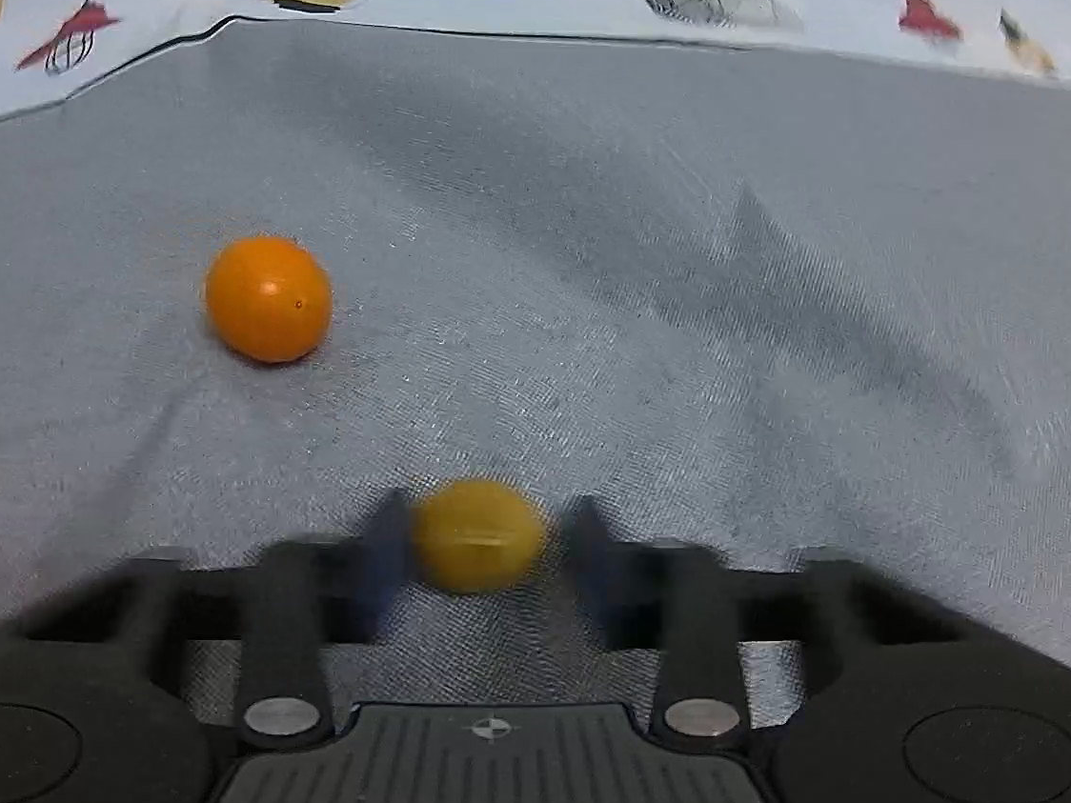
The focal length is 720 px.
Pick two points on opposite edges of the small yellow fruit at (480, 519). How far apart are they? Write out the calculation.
Physical size ≈ 2.3 cm
Edges: (480, 479), (480, 593)
Size in pixels = 593 - 479 = 114 px
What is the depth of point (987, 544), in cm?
15.3
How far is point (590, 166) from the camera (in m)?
0.251
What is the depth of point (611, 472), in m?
0.168
